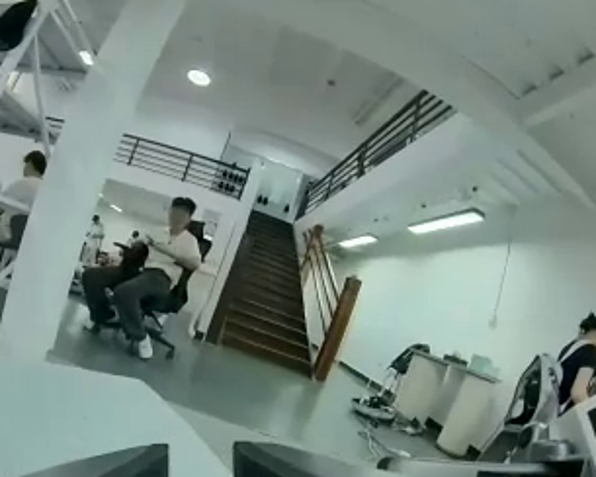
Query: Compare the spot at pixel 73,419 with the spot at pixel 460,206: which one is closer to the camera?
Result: The spot at pixel 73,419.
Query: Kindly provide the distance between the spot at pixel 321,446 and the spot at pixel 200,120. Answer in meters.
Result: Around 7.72 m.
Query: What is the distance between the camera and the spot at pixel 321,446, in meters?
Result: Around 1.52 m.
